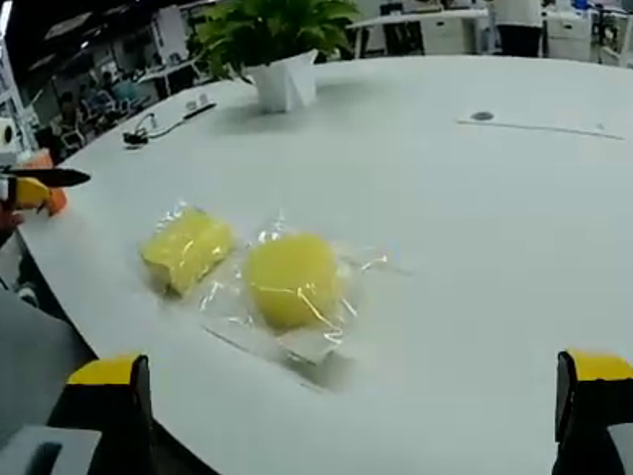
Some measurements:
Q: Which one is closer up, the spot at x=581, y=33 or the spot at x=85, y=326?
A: the spot at x=85, y=326
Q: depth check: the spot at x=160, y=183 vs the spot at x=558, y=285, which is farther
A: the spot at x=160, y=183
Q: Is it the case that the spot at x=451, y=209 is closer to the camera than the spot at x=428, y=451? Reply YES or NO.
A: NO
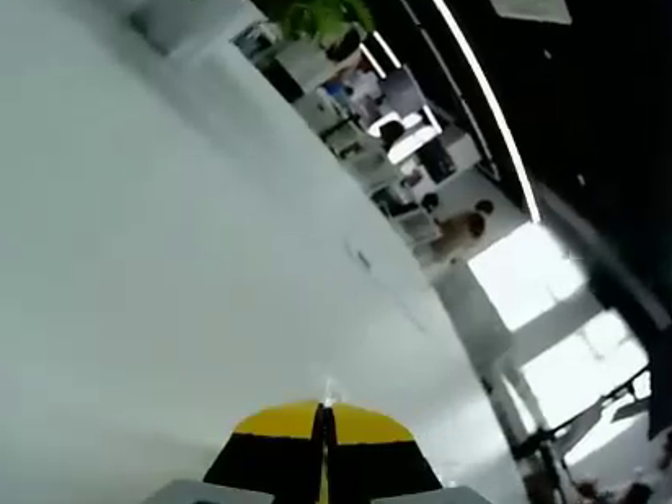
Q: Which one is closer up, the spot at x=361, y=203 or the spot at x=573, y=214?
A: the spot at x=361, y=203
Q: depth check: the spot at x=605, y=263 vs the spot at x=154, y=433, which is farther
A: the spot at x=605, y=263
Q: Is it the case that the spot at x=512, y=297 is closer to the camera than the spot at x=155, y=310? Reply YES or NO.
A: NO
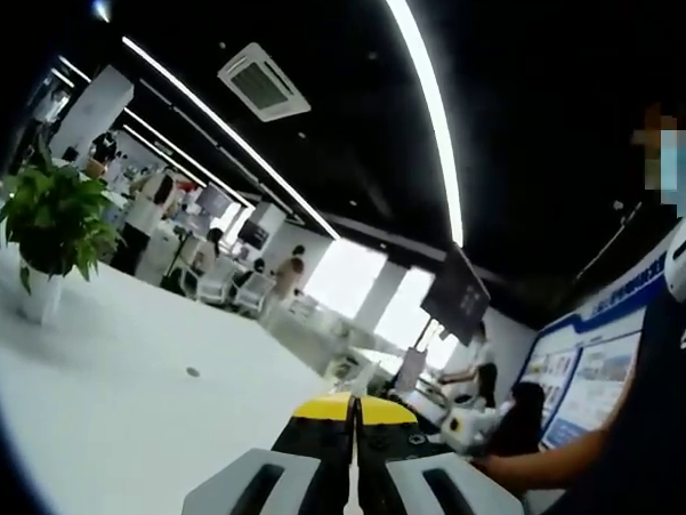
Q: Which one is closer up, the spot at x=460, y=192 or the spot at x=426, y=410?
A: the spot at x=426, y=410
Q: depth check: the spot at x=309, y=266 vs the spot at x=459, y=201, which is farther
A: the spot at x=309, y=266
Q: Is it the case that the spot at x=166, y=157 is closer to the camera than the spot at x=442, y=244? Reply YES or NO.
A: NO
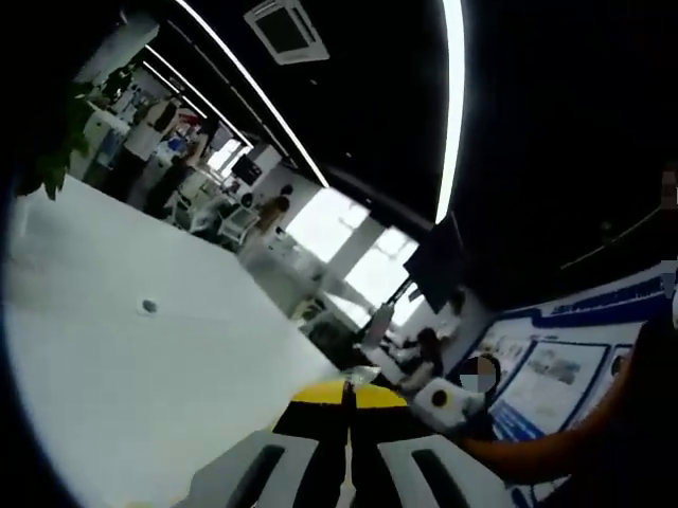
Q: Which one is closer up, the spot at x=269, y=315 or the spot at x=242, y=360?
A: the spot at x=242, y=360
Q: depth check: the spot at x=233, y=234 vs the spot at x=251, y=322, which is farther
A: the spot at x=233, y=234
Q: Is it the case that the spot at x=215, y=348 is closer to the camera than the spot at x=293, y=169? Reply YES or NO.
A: YES
